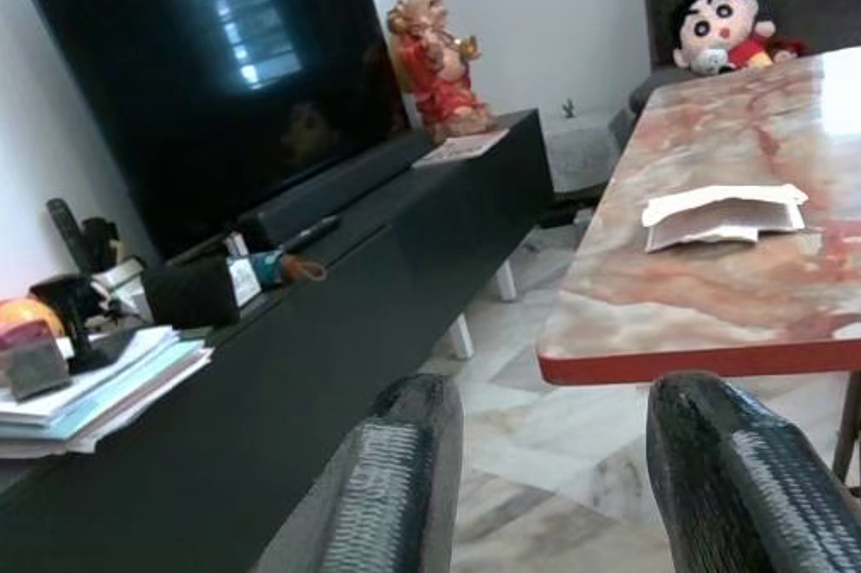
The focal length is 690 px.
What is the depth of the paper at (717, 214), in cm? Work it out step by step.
Real size ≈ 10.2 cm
Opposite edges: (643, 222), (798, 207)
Size in the image = √((798 - 643)² + (222 - 207)²) = 156 px
Depth = focal length · real size / size in the image = 690 · 10.2 / 156 = 45.1 cm
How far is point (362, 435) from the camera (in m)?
0.07
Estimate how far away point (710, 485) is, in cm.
7.3
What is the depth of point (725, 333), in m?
0.36
